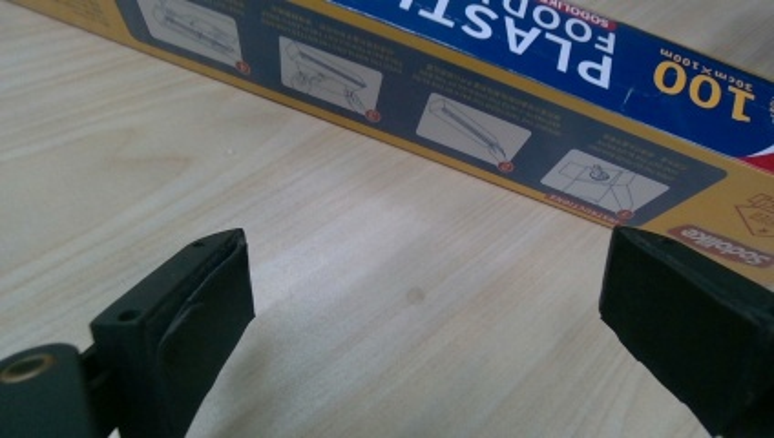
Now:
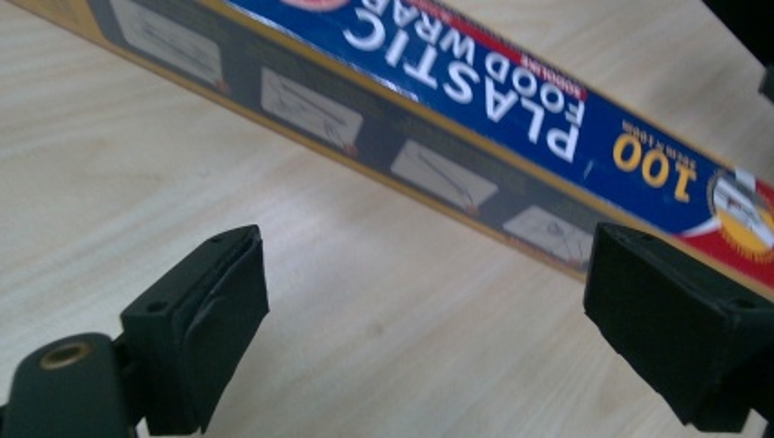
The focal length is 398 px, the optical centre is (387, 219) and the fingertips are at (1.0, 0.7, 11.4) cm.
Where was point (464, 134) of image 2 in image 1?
[487, 70]
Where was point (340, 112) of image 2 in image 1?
[359, 73]
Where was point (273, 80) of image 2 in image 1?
[291, 49]
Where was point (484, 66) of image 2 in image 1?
[502, 5]
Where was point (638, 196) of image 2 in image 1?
[688, 120]
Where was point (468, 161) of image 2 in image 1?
[495, 106]
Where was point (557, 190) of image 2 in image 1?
[597, 120]
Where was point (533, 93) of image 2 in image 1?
[557, 27]
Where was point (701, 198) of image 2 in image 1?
[764, 117]
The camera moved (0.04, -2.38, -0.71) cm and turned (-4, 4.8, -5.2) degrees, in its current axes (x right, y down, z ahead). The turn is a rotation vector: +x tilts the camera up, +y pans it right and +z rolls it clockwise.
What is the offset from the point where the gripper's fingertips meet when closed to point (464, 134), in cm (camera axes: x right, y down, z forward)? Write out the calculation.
Same point in image 1: (487, 70)
Lens distortion: small
Without the rotation = (487, 70) rotated by (4, -4.8, 5.2) degrees = (469, 49)
Disparity in y = 49 - 134 = -85 px
Pixels from centre = 49 - 219 = -170 px
Depth = (focal length * move down - pixels from centre * move ahead) / disparity = (398 * (-2.38) - (-170) * (-0.71)) / (-85) = (-947.24 - 120.7) / (-85) = -1067.94 / (-85) = 12.6 cm
Right of the camera = (x - centre x) * depth / focal length = (464 - 387) * 12.6 / 398 = 2.4 cm
Down from the camera = (y - centre y) * depth / focal length = (134 - 219) * 12.6 / 398 = -2.7 cm
From the fingertips = (right, down, depth) - fingertips = (2.4, -2.7, 12.6) - (1.0, 0.7, 11.4) = (1.4, -3.4, 1.2) cm
Is that point where the fingertips would close? no
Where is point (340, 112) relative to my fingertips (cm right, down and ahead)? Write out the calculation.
Same point in image 1: (359, 73)
Lens distortion: small
Without the rotation = (359, 73) rotated by (4, -4.8, 5.2) degrees = (339, 36)
Disparity in y = 36 - 112 = -76 px
Pixels from centre = 36 - 219 = -183 px
Depth = (focal length * move down - pixels from centre * move ahead) / disparity = (398 * (-2.38) - (-183) * (-0.71)) / (-76) = (-947.24 - 129.93) / (-76) = -1077.17 / (-76) = 14.2 cm
Right of the camera = (x - centre x) * depth / focal length = (340 - 387) * 14.2 / 398 = -1.7 cm
Down from the camera = (y - centre y) * depth / focal length = (112 - 219) * 14.2 / 398 = -3.8 cm
From the fingertips = (right, down, depth) - fingertips = (-1.7, -3.8, 14.2) - (1.0, 0.7, 11.4) = (-2.7, -4.5, 2.8) cm
Is that point where the fingertips would close? no
